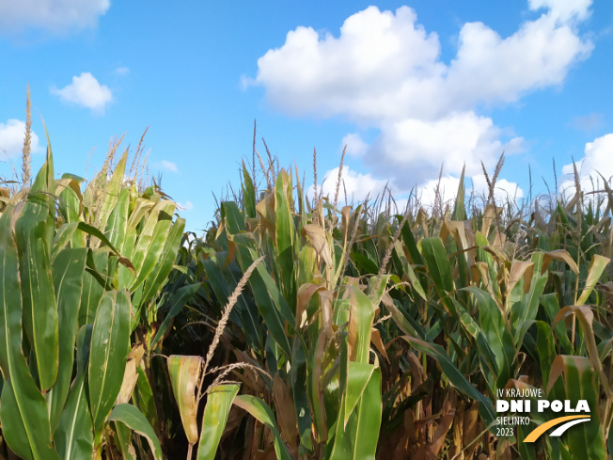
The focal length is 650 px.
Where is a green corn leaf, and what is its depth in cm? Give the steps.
Position in the image: (39, 277)
Opposite edges: (44, 389), (48, 156)
Size in pixels = sqrt((48 - 44)^2 + (389 - 156)^2) = 233 px
Physical size ≈ 58.0 cm
Depth = focal length * physical size / size in pixels = 650 * 58.0 / 233 = 161.8 cm
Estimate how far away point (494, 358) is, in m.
1.883
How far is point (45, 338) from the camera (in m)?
1.624
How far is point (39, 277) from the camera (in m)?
1.619
